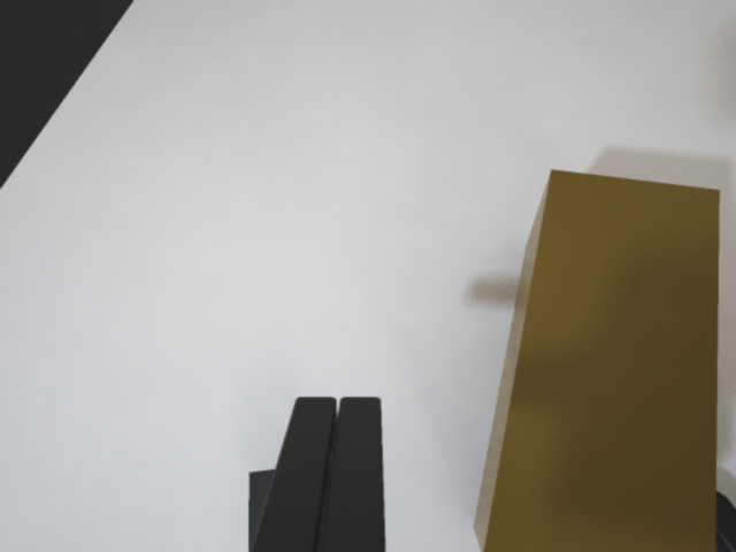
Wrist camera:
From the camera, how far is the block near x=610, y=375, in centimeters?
I'd estimate 12.8 cm.
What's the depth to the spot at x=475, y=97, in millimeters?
Looks like 260 mm.
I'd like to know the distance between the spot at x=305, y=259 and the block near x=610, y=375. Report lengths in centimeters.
Roughly 15.7 cm.
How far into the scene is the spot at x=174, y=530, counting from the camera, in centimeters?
The camera is 19.1 cm from the spot at x=174, y=530.
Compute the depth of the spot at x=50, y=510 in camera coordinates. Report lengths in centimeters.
The camera is 20.5 cm from the spot at x=50, y=510.
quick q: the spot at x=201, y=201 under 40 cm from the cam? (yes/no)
yes
